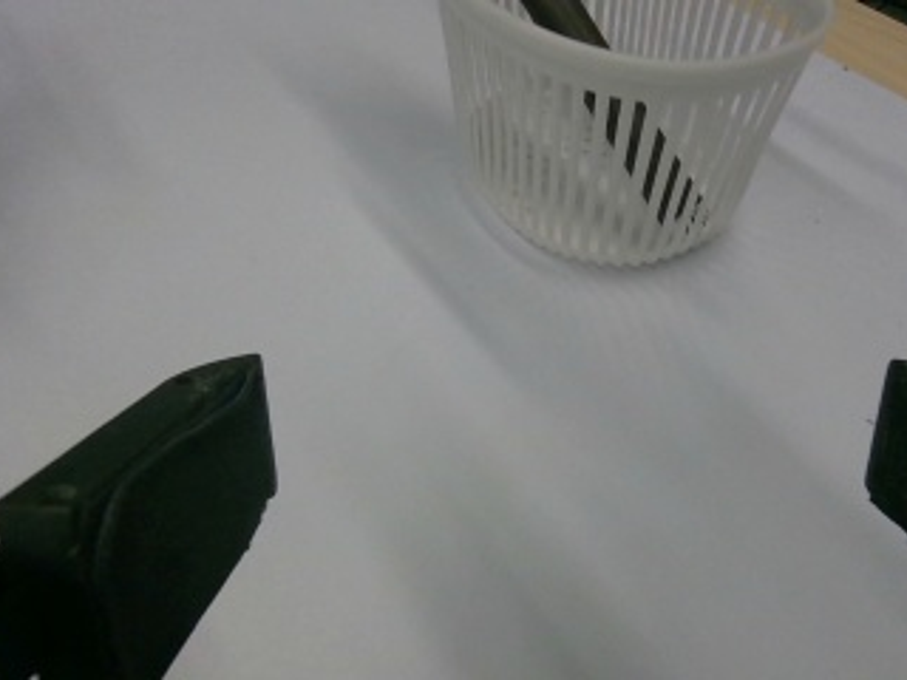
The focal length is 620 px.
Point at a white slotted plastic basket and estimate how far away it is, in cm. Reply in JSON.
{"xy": [613, 137], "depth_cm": 19.0}
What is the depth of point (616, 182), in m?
0.199
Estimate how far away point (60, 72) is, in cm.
32.9
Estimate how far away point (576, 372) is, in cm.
21.9
